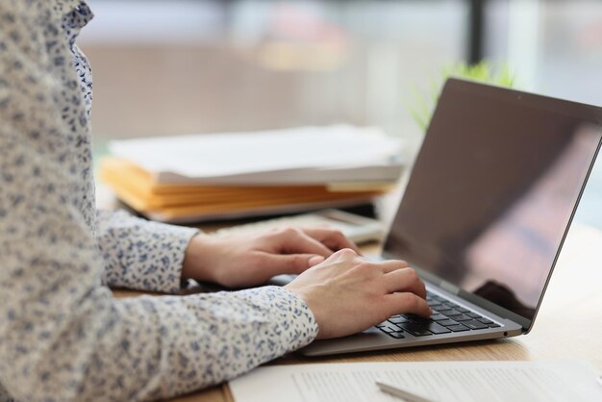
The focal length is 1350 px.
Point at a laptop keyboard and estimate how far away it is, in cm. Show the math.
Pixel: (437, 320)
Edges: (376, 325), (497, 324)
Apparent size = sqrt((497 - 376)^2 + (325 - 324)^2) = 121 px
Actual size: about 9.4 cm
Depth = focal length * actual size / apparent size = 1350 * 9.4 / 121 = 104.9 cm
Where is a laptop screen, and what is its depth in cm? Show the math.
Pixel: (496, 191)
Edges: (456, 286), (537, 97)
Apparent size = sqrt((537 - 456)^2 + (286 - 97)^2) = 206 px
Actual size: about 17.2 cm
Depth = focal length * actual size / apparent size = 1350 * 17.2 / 206 = 112.7 cm
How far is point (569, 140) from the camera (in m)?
1.072
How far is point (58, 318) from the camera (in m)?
0.888
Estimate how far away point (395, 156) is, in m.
1.517
